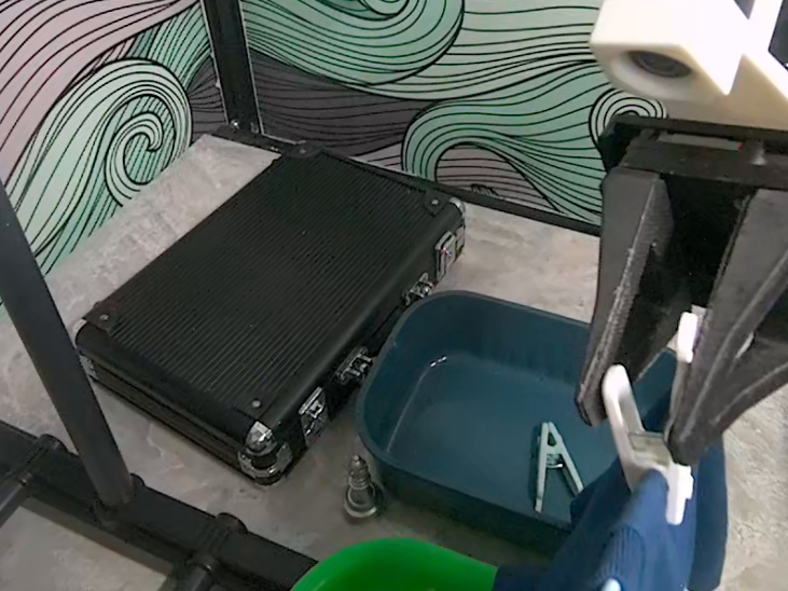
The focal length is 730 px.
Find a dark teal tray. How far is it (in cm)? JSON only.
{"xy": [440, 385], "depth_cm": 59.9}
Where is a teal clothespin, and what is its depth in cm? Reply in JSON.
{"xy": [548, 457], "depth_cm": 55.1}
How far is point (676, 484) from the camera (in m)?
0.204
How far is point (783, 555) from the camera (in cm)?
50.3
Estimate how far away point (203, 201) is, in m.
0.788
